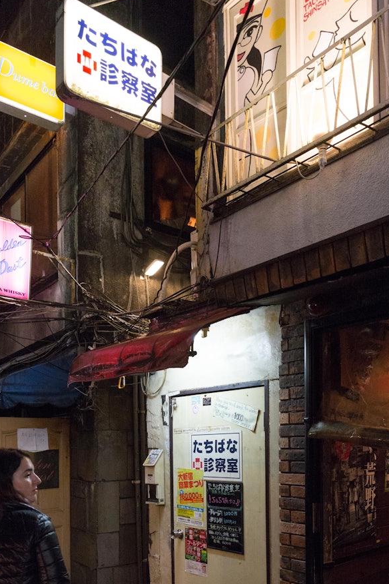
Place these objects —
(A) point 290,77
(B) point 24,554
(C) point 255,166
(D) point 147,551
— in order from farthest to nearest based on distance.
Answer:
1. (D) point 147,551
2. (C) point 255,166
3. (A) point 290,77
4. (B) point 24,554

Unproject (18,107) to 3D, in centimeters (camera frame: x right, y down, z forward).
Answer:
(-274, -287, 795)

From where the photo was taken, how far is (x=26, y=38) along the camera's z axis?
39.3 ft

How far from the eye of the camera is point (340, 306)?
4.96m

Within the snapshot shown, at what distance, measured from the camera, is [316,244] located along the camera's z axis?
185 inches

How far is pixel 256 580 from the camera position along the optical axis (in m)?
5.72

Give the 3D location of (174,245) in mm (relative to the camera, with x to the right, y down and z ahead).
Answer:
(-414, -982, 10929)

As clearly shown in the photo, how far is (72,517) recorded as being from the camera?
934cm

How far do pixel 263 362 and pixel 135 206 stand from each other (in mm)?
5445

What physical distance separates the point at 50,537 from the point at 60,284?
6.92 meters

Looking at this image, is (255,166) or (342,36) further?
(255,166)

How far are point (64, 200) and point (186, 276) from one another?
3.01m

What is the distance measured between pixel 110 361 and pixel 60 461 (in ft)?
12.9

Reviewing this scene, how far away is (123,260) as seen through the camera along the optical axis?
9995mm

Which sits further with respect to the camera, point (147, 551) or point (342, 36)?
point (147, 551)

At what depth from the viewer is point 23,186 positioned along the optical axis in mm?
12486

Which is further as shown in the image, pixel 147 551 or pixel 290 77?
pixel 147 551

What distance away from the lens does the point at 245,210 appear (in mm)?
5734

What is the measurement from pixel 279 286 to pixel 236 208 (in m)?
1.20

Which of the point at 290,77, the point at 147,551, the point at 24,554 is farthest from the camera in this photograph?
the point at 147,551

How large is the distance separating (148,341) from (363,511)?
290 cm

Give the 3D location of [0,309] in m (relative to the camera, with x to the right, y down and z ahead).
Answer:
(-4.58, 0.42, 12.25)

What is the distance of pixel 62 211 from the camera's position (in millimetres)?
9862
